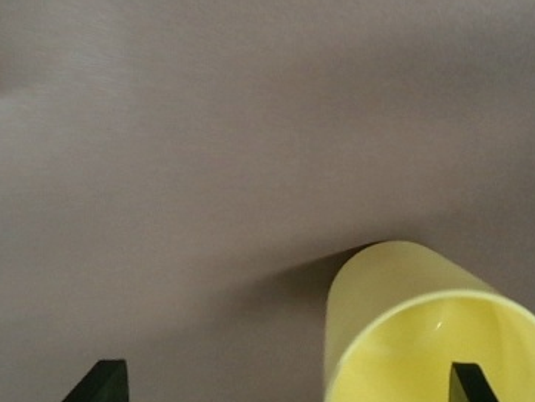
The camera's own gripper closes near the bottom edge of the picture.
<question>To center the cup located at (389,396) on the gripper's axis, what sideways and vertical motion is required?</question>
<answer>35 mm to the right; 24 mm down.</answer>
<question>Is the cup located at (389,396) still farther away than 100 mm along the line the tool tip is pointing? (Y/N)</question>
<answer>N.</answer>
